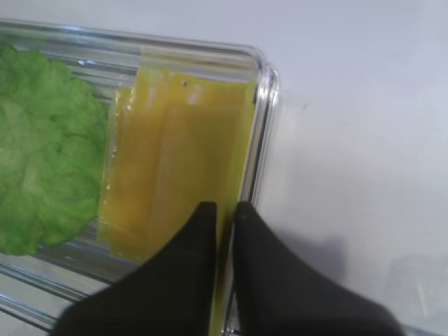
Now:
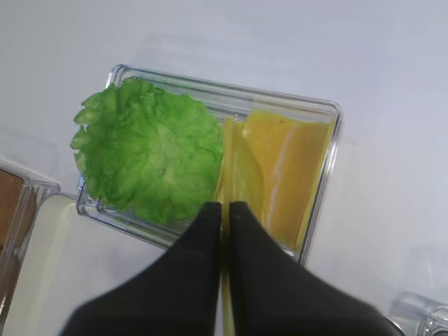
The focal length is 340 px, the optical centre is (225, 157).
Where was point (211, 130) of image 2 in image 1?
[85, 104]
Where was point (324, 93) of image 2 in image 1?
[255, 29]
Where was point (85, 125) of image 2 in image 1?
out of view
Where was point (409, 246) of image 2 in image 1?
[390, 256]
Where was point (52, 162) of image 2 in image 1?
out of view
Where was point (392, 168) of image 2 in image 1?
[361, 141]
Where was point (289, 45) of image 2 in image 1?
out of view
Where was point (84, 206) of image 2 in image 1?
out of view
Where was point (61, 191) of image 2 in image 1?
out of view
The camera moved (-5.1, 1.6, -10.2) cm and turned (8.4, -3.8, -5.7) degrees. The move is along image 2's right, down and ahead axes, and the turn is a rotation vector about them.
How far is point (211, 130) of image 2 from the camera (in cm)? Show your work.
Match in image 1: (85, 104)
Lens distortion: small
Without the rotation = (85, 104) rotated by (-8.4, 3.8, 5.7) degrees = (116, 143)
Shift in x = 116 - 211 = -95 px
Pixels from centre = 116 - 225 = -109 px
Depth = (focal length · move right - pixels from centre · move ahead) / shift = (340 · (-5.1) - (-109) · (-10.2)) / (-95) = (-1734 - 1111.8) / (-95) = -2845.8 / (-95) = 30.0 cm
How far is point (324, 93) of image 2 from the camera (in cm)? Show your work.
Match in image 1: (255, 29)
Lens distortion: small
Without the rotation = (255, 29) rotated by (-8.4, 3.8, 5.7) degrees = (286, 87)
Shift in x = 286 - 324 = -38 px
Pixels from centre = 286 - 225 = 61 px
Depth = (focal length · move right - pixels from centre · move ahead) / shift = (340 · (-5.1) - 61 · (-10.2)) / (-38) = (-1734 - (-622.2)) / (-38) = -1111.8 / (-38) = 29.3 cm
